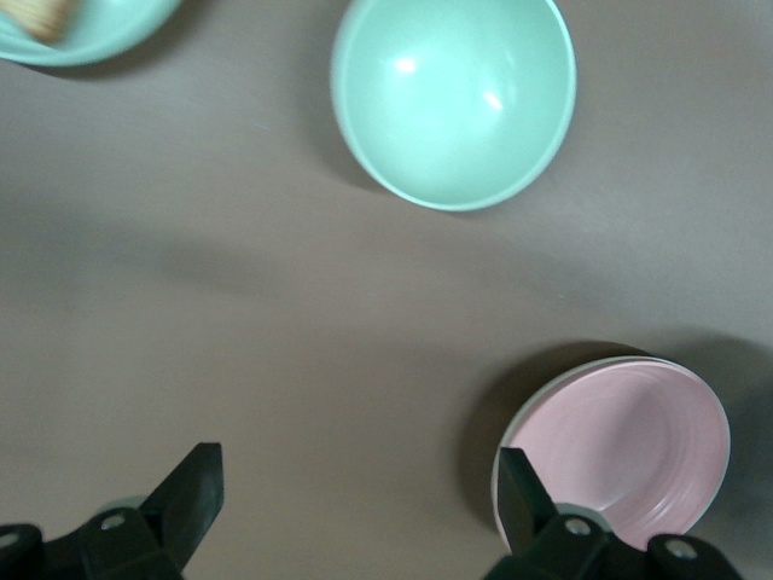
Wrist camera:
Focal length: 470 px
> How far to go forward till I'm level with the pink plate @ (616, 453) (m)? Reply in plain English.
The gripper's remaining advance to be level with the pink plate @ (616, 453) is 0.212 meters.
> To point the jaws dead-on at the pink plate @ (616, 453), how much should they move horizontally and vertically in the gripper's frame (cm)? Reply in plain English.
To center the pink plate @ (616, 453) on the tool axis, the gripper moves 19.6 centimeters to the right and 8.7 centimeters down.
